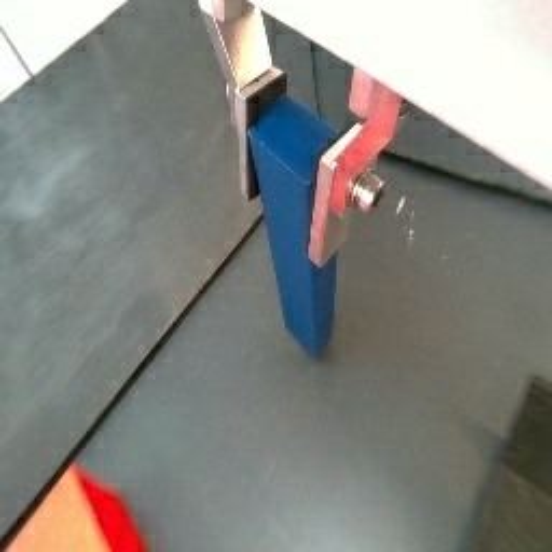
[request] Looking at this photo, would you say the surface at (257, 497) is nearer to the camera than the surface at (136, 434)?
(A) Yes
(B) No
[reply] A
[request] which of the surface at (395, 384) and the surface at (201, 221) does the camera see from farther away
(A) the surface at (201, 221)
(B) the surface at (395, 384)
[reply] A
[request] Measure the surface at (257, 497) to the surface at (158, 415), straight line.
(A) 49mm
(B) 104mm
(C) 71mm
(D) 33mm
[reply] B
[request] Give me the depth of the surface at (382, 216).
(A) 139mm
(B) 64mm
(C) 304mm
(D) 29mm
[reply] C
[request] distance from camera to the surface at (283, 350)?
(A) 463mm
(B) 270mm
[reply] B
